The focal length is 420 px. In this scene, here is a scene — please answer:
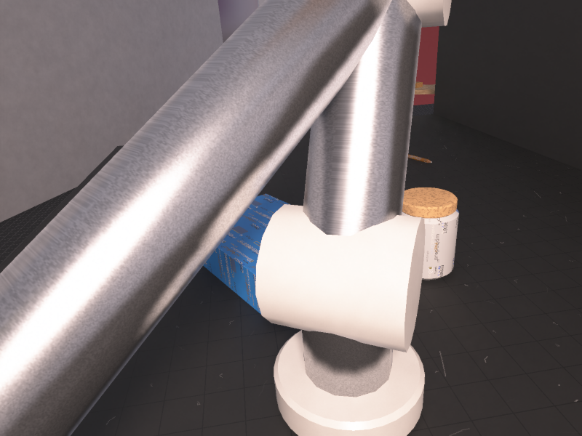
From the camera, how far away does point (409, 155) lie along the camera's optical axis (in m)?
1.034

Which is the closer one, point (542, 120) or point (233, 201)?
point (233, 201)

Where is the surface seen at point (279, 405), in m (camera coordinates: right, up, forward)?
(-0.010, -0.165, 0.367)

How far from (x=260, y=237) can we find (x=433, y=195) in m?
0.233

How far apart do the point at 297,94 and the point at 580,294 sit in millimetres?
453

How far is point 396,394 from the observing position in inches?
13.40

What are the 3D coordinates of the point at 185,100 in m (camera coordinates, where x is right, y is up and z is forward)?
(-0.058, 0.065, 0.230)

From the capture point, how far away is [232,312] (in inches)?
20.29

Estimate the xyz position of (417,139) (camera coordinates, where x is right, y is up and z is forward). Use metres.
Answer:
(0.362, 0.226, 1.200)

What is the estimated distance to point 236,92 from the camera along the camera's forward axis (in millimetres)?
231

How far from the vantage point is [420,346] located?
43.7cm

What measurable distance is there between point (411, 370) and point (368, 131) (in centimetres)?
21.1

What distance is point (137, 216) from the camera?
0.669 feet

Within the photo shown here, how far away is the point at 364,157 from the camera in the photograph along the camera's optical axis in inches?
11.67

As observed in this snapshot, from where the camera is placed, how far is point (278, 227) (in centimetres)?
31.9

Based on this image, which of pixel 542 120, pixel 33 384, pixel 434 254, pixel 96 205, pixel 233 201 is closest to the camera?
pixel 33 384

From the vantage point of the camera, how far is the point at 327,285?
0.291m

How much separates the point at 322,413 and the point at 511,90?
1.036 m

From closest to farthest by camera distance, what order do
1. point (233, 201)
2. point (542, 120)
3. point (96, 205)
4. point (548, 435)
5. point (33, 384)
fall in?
point (33, 384)
point (96, 205)
point (233, 201)
point (548, 435)
point (542, 120)

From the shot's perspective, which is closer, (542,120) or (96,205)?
(96,205)

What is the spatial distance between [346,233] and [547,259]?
1.366 ft

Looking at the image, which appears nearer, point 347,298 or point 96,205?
point 96,205

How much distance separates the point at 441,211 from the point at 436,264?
0.234 ft
